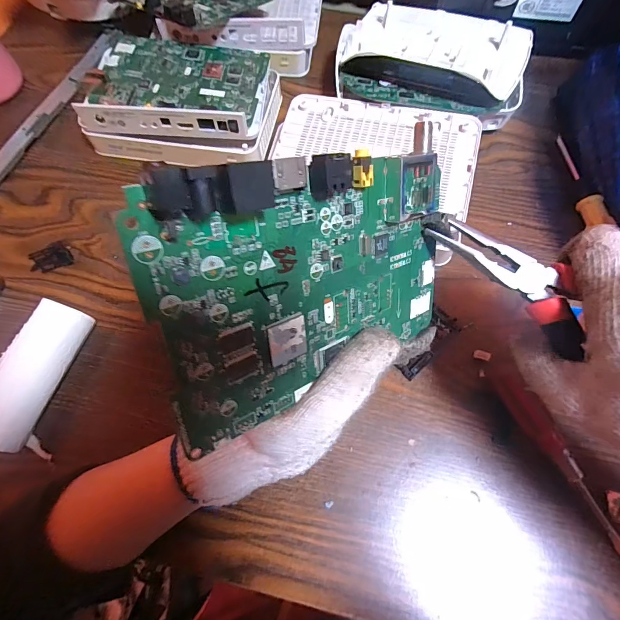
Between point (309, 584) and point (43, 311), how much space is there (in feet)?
0.888

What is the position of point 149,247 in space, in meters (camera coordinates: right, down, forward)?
(-0.050, -0.019, 0.110)

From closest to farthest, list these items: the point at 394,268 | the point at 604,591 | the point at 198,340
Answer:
the point at 198,340 < the point at 394,268 < the point at 604,591

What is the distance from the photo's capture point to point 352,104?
0.338 m

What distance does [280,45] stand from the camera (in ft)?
1.224

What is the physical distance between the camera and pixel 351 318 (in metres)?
0.182

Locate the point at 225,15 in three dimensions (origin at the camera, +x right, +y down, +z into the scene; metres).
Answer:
(-0.085, -0.296, 0.358)

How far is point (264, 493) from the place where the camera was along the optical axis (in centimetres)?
25.1

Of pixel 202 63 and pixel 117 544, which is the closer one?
pixel 117 544

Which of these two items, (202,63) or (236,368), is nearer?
(236,368)

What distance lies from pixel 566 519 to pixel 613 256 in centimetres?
18.6

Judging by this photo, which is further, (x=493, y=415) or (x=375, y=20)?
(x=375, y=20)

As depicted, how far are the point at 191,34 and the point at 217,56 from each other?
0.047m

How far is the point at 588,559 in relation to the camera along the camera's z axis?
0.765 ft

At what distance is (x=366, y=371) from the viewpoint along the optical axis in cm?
17.3

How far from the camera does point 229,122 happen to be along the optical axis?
0.327m

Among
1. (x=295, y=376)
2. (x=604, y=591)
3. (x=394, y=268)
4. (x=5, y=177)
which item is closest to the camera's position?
(x=295, y=376)

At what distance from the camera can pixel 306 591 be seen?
0.762ft

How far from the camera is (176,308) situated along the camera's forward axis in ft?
0.401

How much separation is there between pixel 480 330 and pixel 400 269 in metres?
0.134

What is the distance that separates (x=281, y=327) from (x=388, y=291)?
72 mm

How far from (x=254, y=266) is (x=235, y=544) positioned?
20.5 cm

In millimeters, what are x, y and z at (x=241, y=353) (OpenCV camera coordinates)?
(-28, 18, 145)
